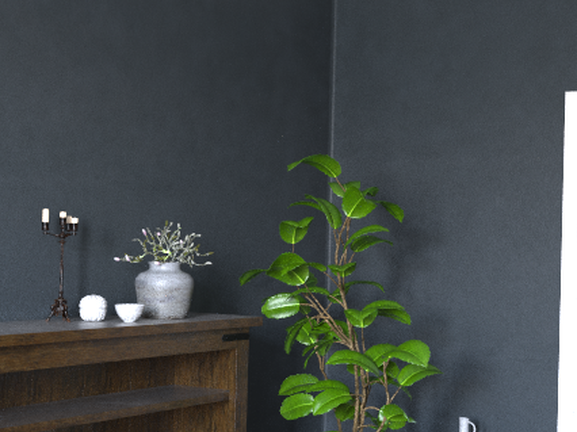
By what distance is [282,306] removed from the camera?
5.50m

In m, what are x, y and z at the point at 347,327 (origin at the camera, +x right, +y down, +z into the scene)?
(0.27, 0.51, 5.46)

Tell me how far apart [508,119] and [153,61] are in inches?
73.9

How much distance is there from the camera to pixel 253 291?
604 cm

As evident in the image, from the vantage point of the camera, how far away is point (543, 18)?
19.7 ft

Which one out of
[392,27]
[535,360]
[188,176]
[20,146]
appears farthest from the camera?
[392,27]

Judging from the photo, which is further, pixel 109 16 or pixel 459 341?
pixel 459 341

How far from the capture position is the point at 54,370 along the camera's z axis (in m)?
4.79

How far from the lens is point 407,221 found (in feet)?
20.9

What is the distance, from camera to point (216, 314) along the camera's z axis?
5327 mm

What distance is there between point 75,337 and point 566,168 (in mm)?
2744

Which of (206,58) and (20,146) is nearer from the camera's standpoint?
(20,146)

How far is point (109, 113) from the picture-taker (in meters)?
5.11

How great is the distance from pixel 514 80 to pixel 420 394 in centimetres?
171

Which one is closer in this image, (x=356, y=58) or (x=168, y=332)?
(x=168, y=332)

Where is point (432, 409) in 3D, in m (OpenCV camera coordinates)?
(0.76, 1.02, 6.26)

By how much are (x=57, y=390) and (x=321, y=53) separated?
2.61 metres

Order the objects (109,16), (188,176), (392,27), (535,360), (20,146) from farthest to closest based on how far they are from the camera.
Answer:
(392,27) → (535,360) → (188,176) → (109,16) → (20,146)

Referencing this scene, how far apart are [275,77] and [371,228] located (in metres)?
1.26

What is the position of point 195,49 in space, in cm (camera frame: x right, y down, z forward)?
(-43, -77, 561)

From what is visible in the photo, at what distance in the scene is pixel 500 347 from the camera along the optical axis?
607 cm

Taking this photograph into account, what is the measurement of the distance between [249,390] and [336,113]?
1640 mm

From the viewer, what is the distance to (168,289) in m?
4.92
